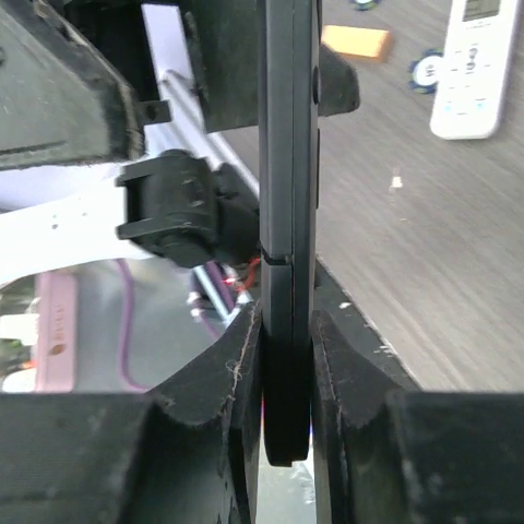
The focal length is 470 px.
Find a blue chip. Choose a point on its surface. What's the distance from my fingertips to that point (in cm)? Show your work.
Where the fingertips would meet: pixel (287, 317), depth ~ 14.9 cm
Blue chip: pixel (425, 66), depth ~ 40.4 cm
Forward = object depth - fingertip depth = 40.4 - 14.9 = 25.5 cm
Right of the fingertips ~ 11.3 cm
Down from the fingertips ~ -18.7 cm
Total distance = sqrt(forward**2 + right**2 + down**2) = sqrt(25.5**2 + 11.3**2 + (-18.7)**2) = 33.6 cm
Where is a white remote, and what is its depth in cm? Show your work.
Location: (466, 48)
Opposite edges: (443, 62), (506, 74)
Size in the image = sqrt((506 - 443)**2 + (74 - 62)**2) = 64 px
True size ~ 5.1 cm
Distance from the camera = focal length * true size / size in the image = 470 * 5.1 / 64 = 37.5 cm
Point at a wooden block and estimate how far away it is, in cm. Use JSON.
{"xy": [357, 43], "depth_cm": 44.1}
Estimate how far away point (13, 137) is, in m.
0.110
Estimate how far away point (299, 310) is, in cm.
10.6
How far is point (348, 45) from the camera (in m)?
0.447
